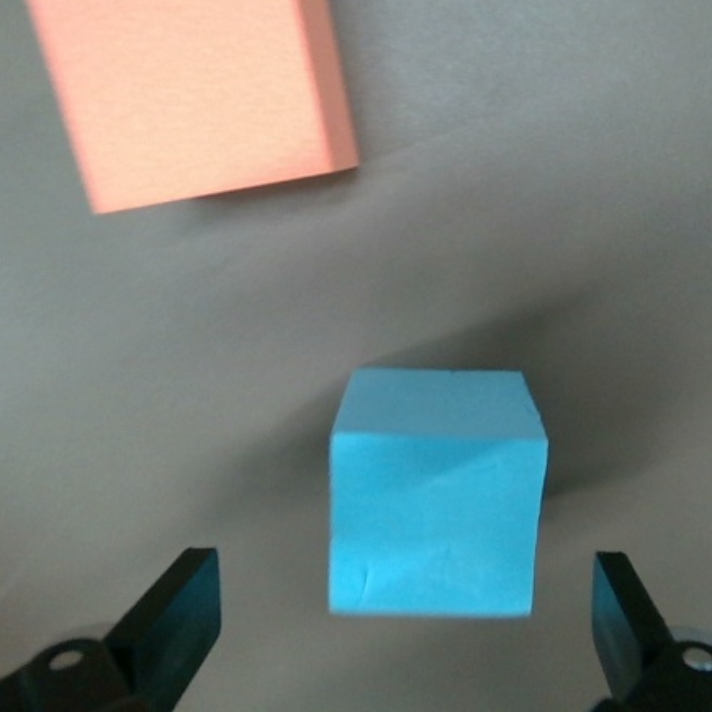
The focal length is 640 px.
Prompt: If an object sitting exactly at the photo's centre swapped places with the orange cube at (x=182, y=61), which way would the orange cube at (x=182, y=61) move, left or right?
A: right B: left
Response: A

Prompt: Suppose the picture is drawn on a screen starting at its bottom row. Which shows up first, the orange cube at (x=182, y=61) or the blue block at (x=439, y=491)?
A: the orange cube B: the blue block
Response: B

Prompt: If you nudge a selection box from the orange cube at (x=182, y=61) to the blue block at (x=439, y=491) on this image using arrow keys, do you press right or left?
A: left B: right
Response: B

